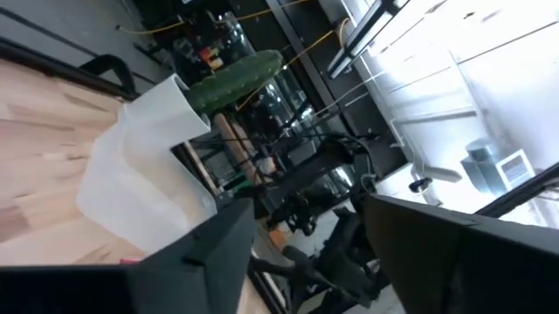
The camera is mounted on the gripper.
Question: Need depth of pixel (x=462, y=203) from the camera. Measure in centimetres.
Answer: 373.8 cm

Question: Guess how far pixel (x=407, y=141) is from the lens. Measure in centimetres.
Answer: 442.4 cm

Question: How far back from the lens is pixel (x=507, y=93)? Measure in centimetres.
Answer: 250.7 cm

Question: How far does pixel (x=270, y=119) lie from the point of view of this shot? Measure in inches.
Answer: 161.3 in

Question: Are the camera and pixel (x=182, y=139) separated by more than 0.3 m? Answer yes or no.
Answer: Yes

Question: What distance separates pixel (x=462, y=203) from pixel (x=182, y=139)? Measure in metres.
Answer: 4.150 m

